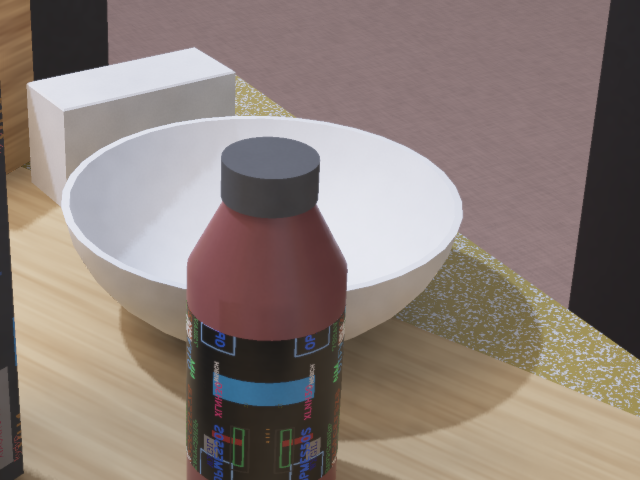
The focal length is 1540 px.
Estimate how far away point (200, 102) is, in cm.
70.8
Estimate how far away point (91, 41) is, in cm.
100.8
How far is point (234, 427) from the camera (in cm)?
48.3
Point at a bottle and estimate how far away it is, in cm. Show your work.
Location: (265, 323)
Endpoints: (186, 308), (345, 308)
Span in the image = 345 - 186 = 159 px
Physical span ≈ 5.0 cm
Depth = focal length * physical span / span in the image = 1540 * 5.0 / 159 = 48.4 cm
